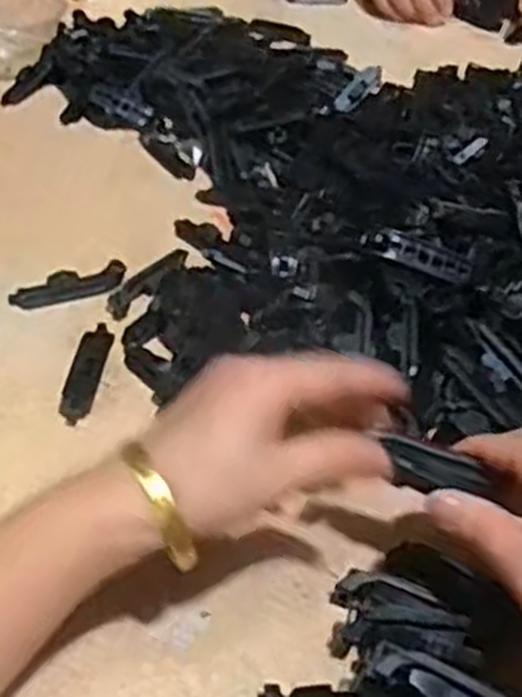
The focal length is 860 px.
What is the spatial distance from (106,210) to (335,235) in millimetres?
183

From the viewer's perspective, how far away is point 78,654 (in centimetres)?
38.8

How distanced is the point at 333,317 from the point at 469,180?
5.74 inches

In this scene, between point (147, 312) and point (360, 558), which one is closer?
point (360, 558)

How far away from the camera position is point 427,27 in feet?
2.925

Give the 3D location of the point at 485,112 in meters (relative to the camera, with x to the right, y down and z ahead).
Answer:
(0.177, -0.186, 0.662)

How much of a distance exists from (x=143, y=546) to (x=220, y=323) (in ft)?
0.671

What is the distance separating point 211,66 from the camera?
715 mm

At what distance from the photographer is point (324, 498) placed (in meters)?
0.449

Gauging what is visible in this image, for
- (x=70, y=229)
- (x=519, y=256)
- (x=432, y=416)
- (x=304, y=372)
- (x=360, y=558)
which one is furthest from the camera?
(x=70, y=229)

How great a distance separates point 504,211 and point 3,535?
37.2cm

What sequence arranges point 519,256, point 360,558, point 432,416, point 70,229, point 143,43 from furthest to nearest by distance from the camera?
point 143,43 > point 70,229 > point 519,256 > point 432,416 > point 360,558

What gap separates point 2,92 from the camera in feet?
2.442

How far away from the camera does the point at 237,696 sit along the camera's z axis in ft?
1.250

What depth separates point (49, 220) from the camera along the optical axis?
0.615m

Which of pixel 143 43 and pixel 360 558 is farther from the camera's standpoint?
pixel 143 43

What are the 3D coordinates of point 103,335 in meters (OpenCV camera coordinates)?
(-0.096, -0.009, 0.523)

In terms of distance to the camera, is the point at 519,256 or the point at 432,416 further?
the point at 519,256

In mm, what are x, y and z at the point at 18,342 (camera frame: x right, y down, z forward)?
(-148, -4, 524)

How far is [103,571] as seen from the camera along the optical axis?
334 mm

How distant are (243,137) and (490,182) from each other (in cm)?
19.8

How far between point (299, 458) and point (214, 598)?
0.325ft

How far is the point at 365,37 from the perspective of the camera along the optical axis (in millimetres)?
865
